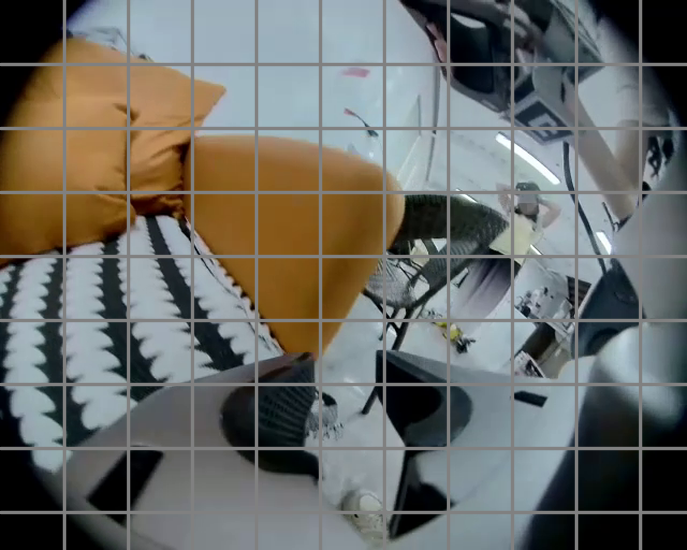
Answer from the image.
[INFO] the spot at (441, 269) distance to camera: 0.35 m
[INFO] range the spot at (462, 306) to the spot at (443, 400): 1.19 m
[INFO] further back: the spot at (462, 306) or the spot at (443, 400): the spot at (462, 306)
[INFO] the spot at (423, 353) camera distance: 0.77 m
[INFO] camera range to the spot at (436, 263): 0.41 m
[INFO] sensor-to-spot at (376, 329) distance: 0.85 m
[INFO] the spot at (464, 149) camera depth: 1.78 m
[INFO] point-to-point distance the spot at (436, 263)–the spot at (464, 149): 2.85 m
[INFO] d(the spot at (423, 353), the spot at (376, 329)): 0.29 m
